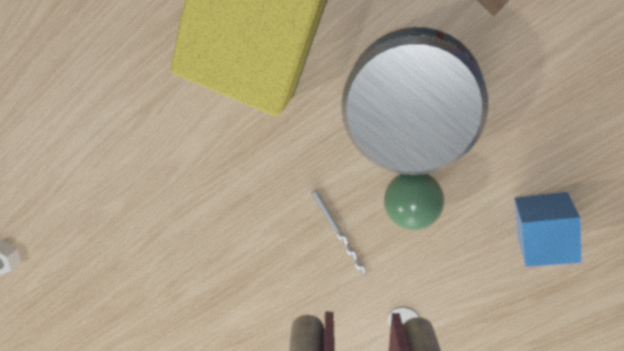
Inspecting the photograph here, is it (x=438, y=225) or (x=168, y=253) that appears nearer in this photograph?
(x=438, y=225)

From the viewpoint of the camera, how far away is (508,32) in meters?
0.299

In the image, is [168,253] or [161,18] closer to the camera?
[161,18]

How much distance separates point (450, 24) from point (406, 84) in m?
0.050

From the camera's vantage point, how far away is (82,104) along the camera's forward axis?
380 millimetres

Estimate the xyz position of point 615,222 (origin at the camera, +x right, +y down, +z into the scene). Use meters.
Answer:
(0.202, 0.032, 0.337)

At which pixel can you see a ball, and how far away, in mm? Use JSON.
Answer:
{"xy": [413, 201], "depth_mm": 318}

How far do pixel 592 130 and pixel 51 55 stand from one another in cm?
36.8

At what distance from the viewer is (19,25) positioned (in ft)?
1.187

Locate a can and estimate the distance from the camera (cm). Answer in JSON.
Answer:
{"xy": [414, 101], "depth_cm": 29.2}

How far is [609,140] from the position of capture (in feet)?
1.030

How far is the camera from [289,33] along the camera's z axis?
287 mm

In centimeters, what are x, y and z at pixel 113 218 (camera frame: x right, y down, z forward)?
(-16.3, 3.5, 42.3)

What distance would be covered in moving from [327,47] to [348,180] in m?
0.094

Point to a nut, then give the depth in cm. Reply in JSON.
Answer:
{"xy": [0, 257], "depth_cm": 45.1}

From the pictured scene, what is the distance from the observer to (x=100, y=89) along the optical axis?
0.371 metres

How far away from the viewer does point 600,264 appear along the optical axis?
35.2 centimetres

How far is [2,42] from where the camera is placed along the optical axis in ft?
1.216

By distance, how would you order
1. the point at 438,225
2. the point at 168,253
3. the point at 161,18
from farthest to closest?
the point at 168,253 → the point at 438,225 → the point at 161,18

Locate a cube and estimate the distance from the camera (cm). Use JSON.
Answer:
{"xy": [548, 229], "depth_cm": 31.2}

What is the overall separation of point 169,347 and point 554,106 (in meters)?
0.386

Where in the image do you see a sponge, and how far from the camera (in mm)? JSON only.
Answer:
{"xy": [249, 36], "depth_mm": 293}
